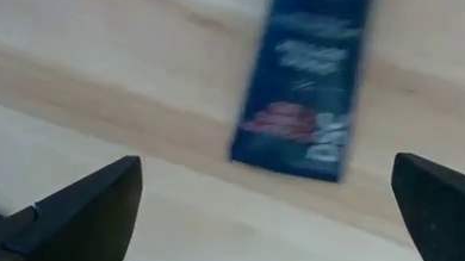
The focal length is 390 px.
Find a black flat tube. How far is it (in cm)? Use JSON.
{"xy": [320, 39], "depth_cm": 11.6}
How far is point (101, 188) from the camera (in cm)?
8.2
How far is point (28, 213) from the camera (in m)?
0.071
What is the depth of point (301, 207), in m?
0.164
